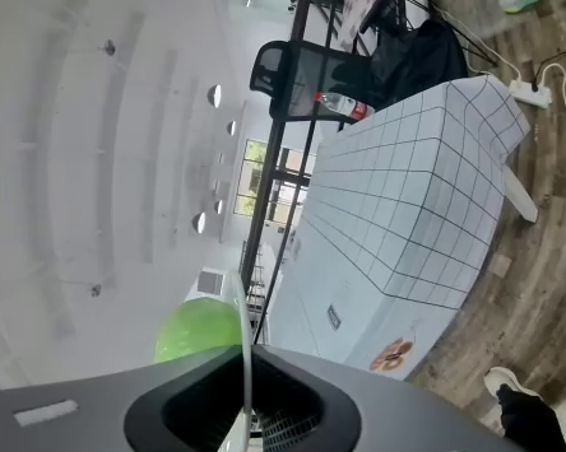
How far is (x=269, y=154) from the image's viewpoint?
1132 millimetres

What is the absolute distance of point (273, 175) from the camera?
1.163 m

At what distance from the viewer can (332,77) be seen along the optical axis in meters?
0.894

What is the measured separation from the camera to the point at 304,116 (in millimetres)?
933
